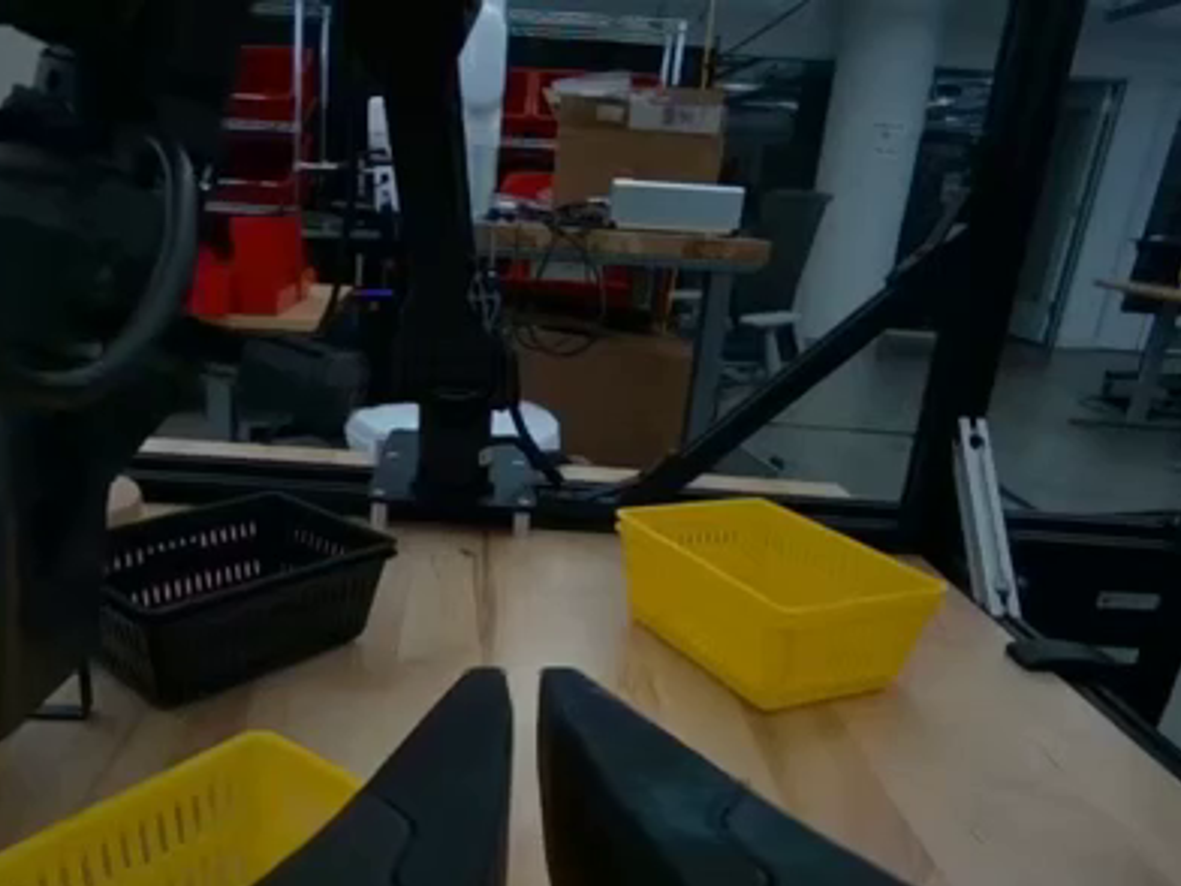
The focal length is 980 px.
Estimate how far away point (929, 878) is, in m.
0.389
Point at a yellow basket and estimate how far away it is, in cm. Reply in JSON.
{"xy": [823, 613], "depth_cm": 48.7}
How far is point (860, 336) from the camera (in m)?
0.702
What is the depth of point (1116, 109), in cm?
449.9
